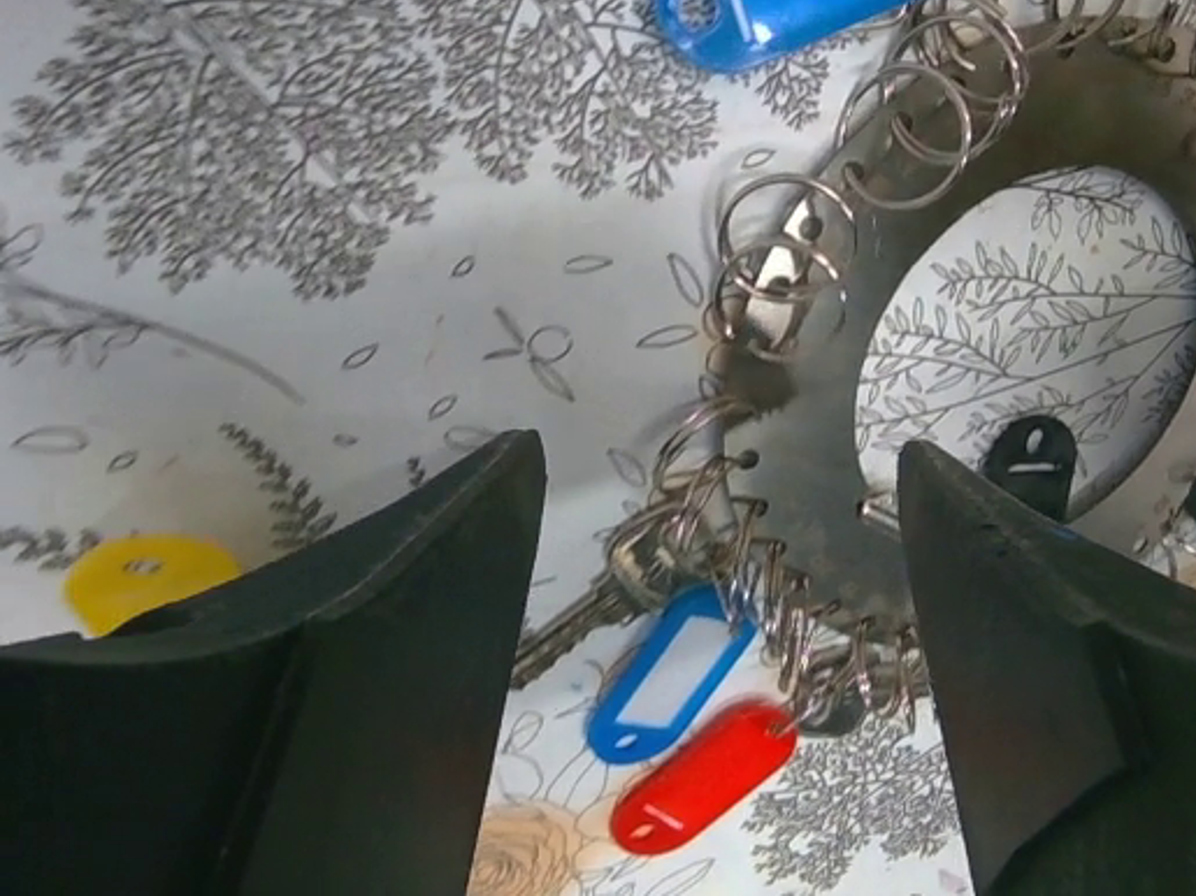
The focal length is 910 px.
The red tag near column 746, row 743 length?
[A] 0.048 m
[B] 0.071 m
Answer: A
How far off is the red tag near column 746, row 743 from whoever took this picture?
[A] 0.380 m
[B] 0.202 m
[C] 0.713 m
Answer: B
